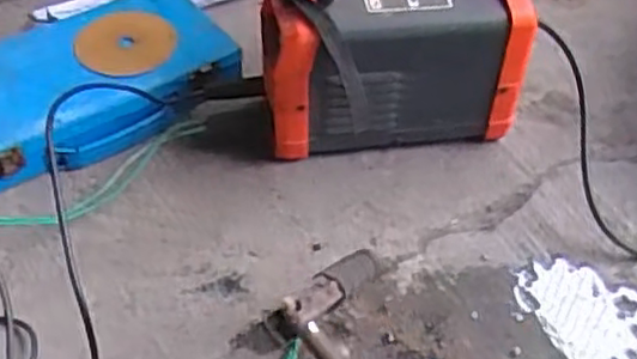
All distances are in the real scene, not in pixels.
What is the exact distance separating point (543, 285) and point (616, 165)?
187 millimetres

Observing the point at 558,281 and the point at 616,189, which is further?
the point at 616,189

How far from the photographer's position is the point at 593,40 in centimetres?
96.9

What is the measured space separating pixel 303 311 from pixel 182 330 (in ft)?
0.58

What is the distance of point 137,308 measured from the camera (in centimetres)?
70.5

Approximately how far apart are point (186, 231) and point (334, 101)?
0.18 metres

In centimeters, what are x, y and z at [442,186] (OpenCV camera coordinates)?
(12.4, 0.7, 80.8)

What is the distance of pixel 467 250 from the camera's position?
76.0cm

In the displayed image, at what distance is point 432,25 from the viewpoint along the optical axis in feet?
2.40

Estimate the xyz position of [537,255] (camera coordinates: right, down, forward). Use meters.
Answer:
(0.204, 0.071, 0.753)

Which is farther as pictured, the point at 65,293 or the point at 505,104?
the point at 505,104

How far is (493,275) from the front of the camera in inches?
29.33

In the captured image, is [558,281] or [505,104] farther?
[505,104]

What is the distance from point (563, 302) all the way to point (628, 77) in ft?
1.09

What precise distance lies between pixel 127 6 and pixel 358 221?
35.1 centimetres

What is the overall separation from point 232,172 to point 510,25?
0.990 feet

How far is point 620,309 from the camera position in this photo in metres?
0.72

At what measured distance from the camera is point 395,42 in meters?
0.72

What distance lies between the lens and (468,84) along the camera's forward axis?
778mm

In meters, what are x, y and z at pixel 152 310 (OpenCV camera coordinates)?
(-0.139, 0.110, 0.706)

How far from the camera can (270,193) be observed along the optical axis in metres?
0.80
